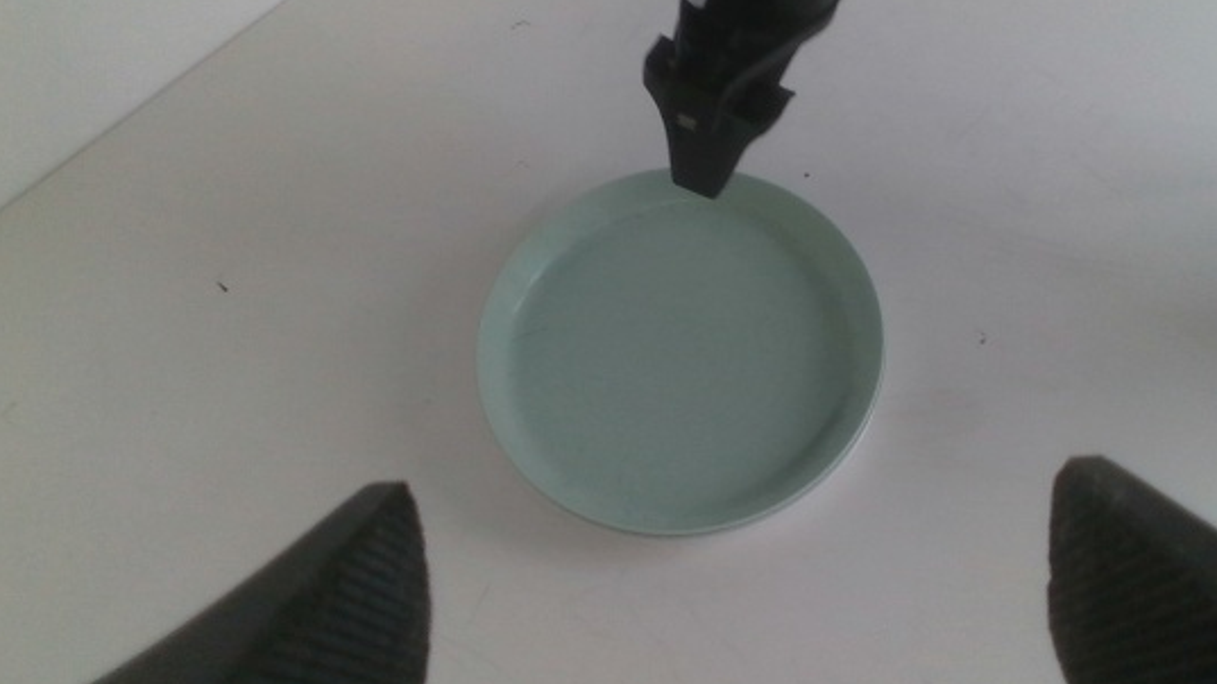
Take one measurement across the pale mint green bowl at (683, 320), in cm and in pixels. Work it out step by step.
True size ~ 19.0 cm
Opposite edges: (479, 352), (882, 352)
Size in the image = 882 - 479 = 403 px
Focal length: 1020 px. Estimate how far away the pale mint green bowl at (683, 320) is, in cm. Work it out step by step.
Distance = focal length * true size / size in the image = 1020 * 19.0 / 403 = 48.1 cm
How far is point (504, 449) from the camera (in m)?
0.449
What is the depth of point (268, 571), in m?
0.094
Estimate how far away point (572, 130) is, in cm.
59.9
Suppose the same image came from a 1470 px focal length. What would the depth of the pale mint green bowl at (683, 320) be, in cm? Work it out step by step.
Distance = focal length * true size / size in the image = 1470 * 19.0 / 403 = 69.3 cm
